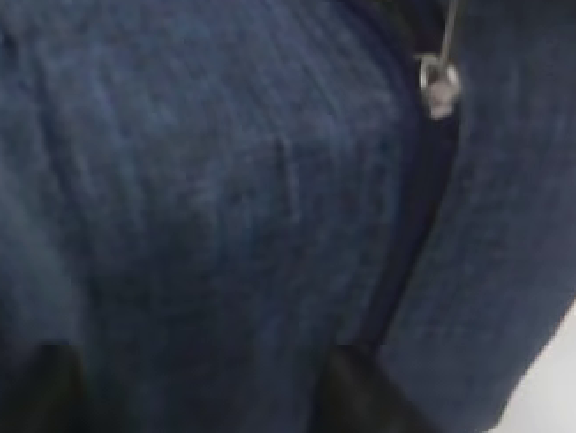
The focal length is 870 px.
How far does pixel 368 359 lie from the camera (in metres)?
0.113

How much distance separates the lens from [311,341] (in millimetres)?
110

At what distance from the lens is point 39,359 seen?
0.107 meters

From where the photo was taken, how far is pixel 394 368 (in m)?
0.124
